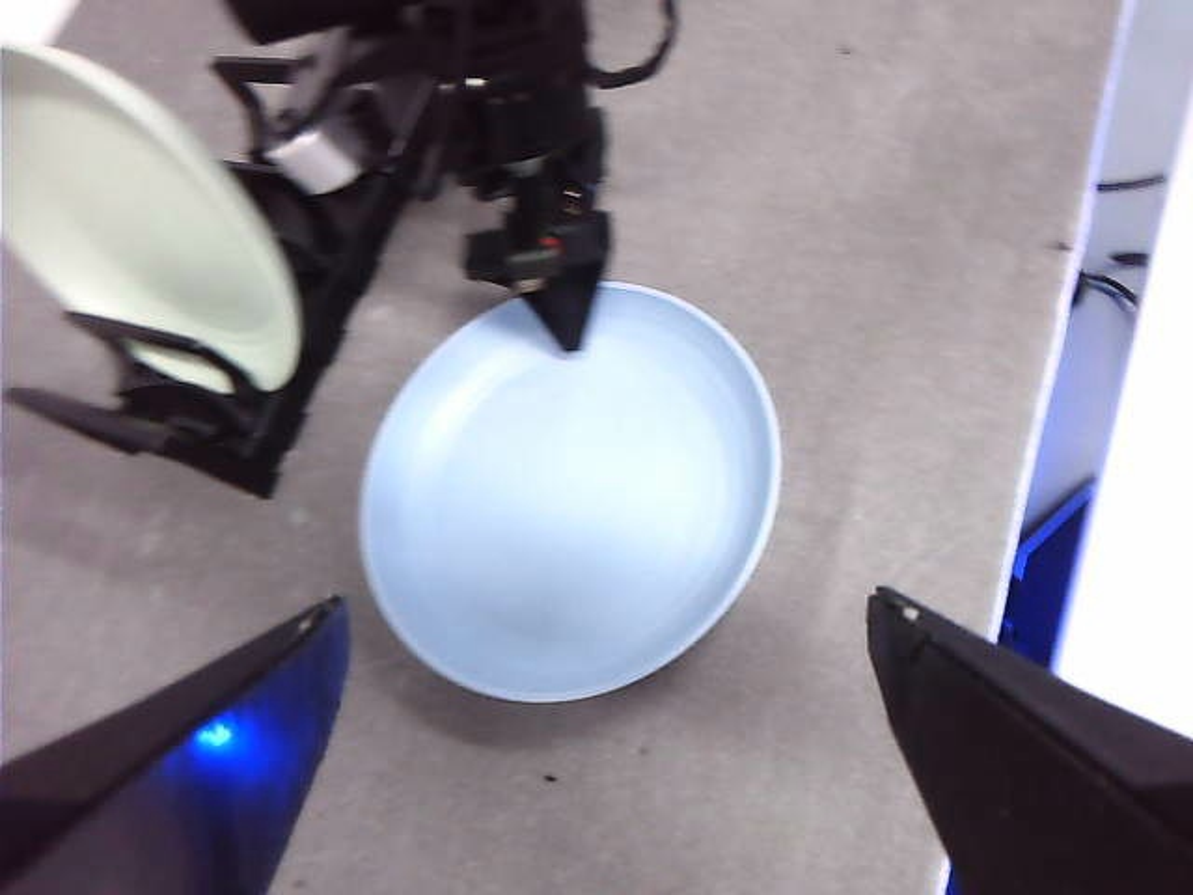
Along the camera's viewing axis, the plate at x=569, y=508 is 40.1 cm out.
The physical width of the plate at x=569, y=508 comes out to 20.0 cm.
